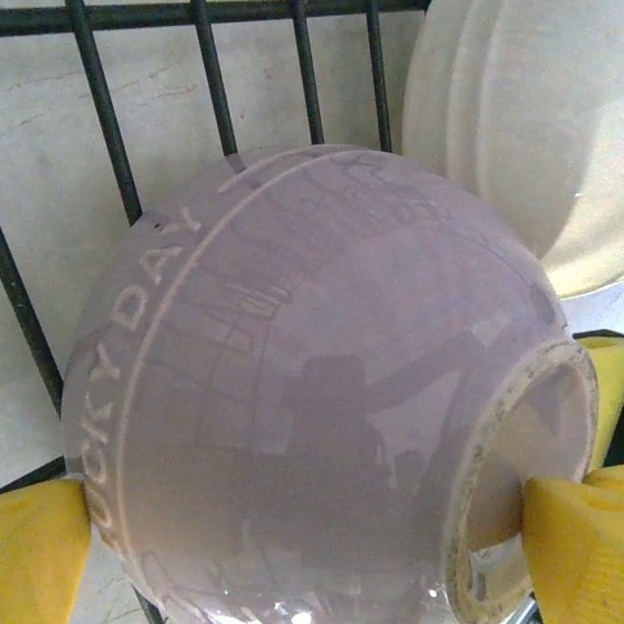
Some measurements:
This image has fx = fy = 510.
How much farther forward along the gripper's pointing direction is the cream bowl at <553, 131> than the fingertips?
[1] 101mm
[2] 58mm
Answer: [2]
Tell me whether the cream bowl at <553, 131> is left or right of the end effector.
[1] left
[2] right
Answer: [2]
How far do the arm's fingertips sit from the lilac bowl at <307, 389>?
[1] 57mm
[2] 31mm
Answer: [2]
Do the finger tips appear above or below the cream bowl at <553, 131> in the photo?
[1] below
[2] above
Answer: [1]
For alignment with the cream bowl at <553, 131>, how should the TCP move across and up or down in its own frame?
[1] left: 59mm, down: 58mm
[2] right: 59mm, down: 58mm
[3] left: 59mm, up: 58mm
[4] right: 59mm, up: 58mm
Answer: [4]
